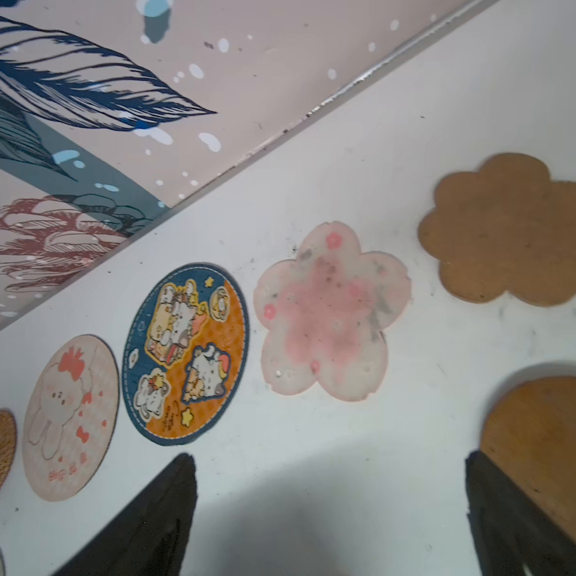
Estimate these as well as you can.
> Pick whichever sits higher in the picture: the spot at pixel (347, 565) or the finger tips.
The finger tips
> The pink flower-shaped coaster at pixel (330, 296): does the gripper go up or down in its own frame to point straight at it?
Down
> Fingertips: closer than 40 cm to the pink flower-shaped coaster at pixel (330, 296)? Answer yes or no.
Yes
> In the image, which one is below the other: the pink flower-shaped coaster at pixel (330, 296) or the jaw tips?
The jaw tips
